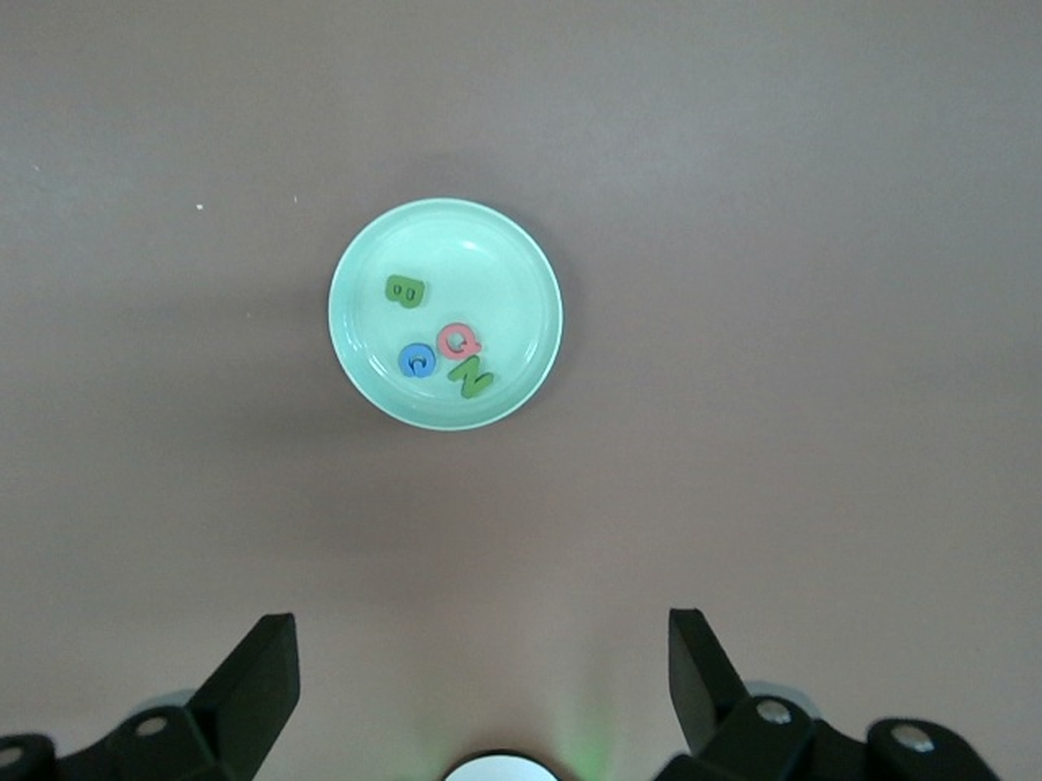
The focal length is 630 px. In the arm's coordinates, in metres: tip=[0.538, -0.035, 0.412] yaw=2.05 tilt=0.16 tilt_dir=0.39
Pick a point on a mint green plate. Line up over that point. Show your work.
Mint green plate: at (435, 264)
Going straight down, the gripper lands at: (513, 336)
Gap right in the picture: about -0.065 m
Gap up in the picture: about 0.063 m
Picture right, in the arm's axes = (cos(yaw), sin(yaw)) = (cos(2.05), sin(2.05)) = (-0.461, 0.887)
Picture up, in the arm's axes = (-sin(yaw), cos(yaw)) = (-0.887, -0.461)
Move = gap right * picture right + gap up * picture up = -0.065 * (-0.461, 0.887) + 0.063 * (-0.887, -0.461) = (-0.026, -0.087) m
Target = tip + move = (0.538, -0.035) + (-0.026, -0.087) = (0.512, -0.122) m
Distance to move = sqrt((-0.026)^2 + (-0.087)^2) = 0.091 m
Lined up before moving (within 0.02 m)? 0.091 >= 0.02, so no
